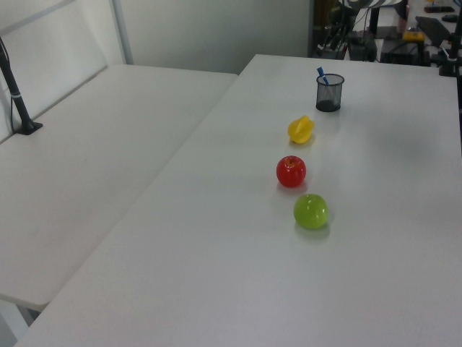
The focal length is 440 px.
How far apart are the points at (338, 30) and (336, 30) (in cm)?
0.8
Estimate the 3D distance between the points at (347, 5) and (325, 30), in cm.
9.0
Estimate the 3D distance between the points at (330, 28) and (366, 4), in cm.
20.6
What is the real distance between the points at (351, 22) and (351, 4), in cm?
17.3
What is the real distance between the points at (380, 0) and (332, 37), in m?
0.23
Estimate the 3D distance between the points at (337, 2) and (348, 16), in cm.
5.2
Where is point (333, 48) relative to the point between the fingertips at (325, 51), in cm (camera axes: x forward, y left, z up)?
1.3, -2.8, 1.5
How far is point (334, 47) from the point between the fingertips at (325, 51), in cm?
3.5
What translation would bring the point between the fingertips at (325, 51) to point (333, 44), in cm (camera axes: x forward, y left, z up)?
0.9, -2.5, 2.6
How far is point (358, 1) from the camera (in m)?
1.09
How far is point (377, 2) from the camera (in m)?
1.10
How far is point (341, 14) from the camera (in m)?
1.26
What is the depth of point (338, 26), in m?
1.30
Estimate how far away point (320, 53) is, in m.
1.36
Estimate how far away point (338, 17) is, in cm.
126.9
